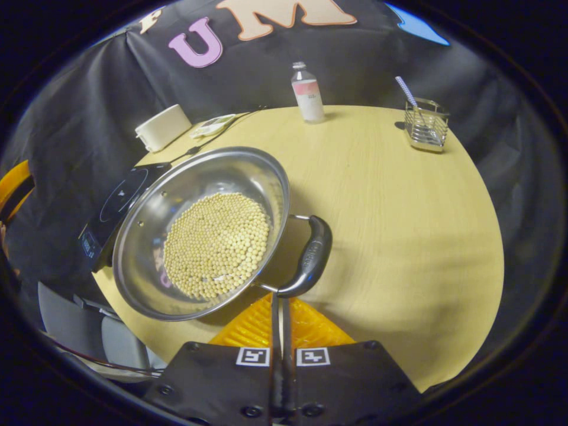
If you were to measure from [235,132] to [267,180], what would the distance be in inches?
14.62

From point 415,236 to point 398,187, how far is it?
9.7 centimetres

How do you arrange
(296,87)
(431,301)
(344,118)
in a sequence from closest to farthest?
1. (431,301)
2. (296,87)
3. (344,118)

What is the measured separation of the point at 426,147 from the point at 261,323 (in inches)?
16.79

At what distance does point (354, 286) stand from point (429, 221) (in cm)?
14.8

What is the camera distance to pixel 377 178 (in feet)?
0.90

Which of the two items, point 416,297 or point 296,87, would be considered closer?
point 416,297

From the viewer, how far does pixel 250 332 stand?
86 mm

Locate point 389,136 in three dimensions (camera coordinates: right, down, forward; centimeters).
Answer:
(23.5, -19.6, 34.5)

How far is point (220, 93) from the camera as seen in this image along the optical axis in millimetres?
589

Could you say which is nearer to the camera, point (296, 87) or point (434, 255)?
point (434, 255)

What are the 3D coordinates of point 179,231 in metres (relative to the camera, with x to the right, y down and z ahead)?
(-0.170, 0.032, 0.275)

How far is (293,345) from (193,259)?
0.21m

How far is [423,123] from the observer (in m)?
0.25

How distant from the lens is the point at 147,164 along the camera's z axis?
0.42 metres

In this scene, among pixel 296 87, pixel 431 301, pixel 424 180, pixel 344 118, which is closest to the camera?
pixel 431 301

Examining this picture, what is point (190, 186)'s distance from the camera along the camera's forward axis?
0.973ft

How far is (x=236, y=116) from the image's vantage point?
2.013 feet

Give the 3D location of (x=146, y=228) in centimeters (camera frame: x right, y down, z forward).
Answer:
(-23.1, 2.7, 25.7)

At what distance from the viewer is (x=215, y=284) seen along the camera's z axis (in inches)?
8.03

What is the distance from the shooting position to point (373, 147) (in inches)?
12.88

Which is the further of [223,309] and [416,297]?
[223,309]

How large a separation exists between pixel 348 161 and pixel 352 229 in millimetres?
155
